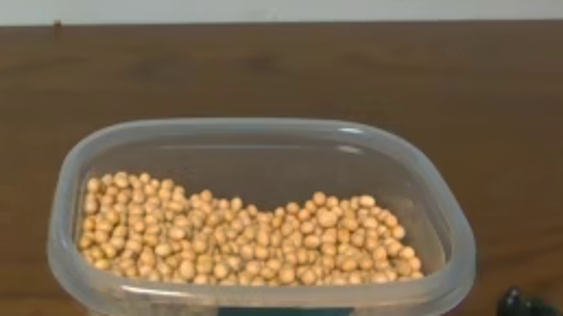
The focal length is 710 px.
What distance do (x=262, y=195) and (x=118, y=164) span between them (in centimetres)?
7.0

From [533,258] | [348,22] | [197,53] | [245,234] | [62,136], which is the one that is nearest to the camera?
[245,234]

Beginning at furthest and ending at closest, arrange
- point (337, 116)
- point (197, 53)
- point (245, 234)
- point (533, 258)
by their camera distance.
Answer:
point (197, 53) → point (337, 116) → point (533, 258) → point (245, 234)

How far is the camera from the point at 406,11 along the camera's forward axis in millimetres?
639

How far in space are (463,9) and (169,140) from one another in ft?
1.309

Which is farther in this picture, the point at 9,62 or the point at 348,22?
the point at 348,22

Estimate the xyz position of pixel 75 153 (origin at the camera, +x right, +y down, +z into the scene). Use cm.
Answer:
(-9.0, -0.2, 30.2)

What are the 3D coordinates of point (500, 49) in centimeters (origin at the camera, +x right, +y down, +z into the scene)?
(16.9, -8.8, 61.5)

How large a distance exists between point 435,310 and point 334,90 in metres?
0.292

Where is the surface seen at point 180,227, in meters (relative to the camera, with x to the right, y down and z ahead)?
(-0.043, 0.029, 0.296)

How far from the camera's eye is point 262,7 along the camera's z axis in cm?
61.2

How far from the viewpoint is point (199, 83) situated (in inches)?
20.53

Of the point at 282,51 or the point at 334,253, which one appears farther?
the point at 282,51

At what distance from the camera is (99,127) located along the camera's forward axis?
45.8 centimetres

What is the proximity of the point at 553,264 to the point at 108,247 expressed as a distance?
23.4 centimetres

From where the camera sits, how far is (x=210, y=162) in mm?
334

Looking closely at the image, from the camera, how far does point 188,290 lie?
24.0cm

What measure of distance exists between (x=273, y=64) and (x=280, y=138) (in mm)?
233

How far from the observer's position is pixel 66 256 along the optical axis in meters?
0.247

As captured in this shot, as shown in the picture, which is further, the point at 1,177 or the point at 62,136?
the point at 62,136

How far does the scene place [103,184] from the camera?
0.306 m

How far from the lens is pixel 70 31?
581 mm

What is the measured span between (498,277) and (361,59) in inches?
9.63
